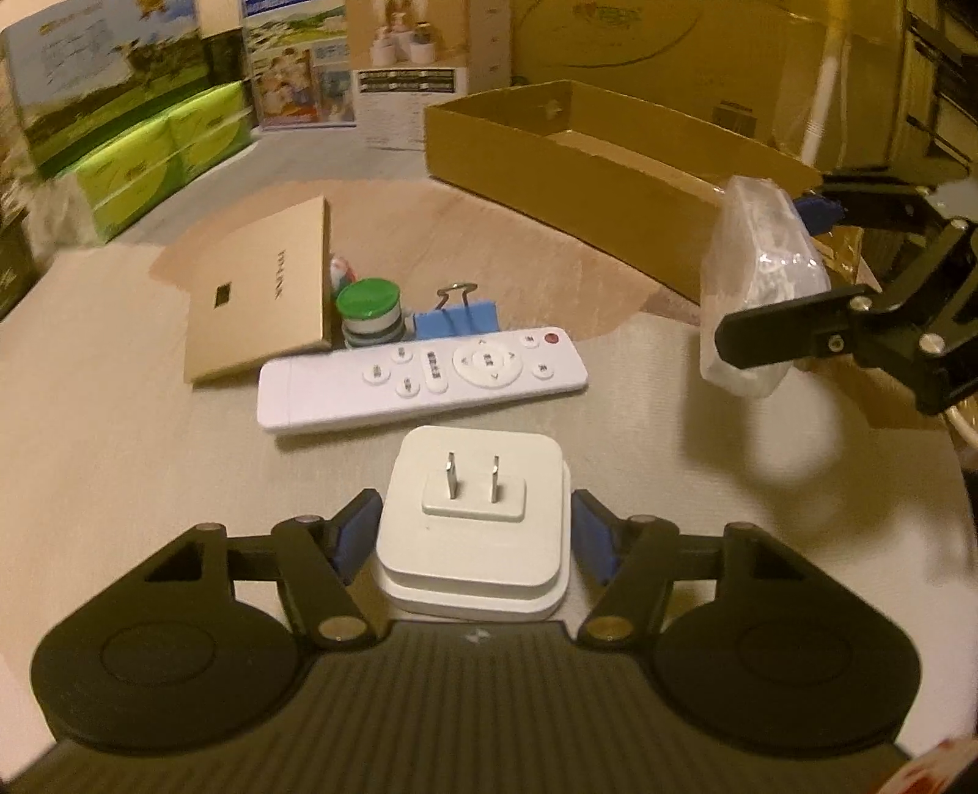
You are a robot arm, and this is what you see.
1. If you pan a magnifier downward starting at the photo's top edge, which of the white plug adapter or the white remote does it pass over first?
The white remote.
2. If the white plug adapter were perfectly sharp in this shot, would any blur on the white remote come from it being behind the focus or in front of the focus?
Behind the focus.
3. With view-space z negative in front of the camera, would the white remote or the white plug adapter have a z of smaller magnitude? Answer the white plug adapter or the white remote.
The white plug adapter.
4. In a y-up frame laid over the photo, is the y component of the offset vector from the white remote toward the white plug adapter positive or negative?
Negative.
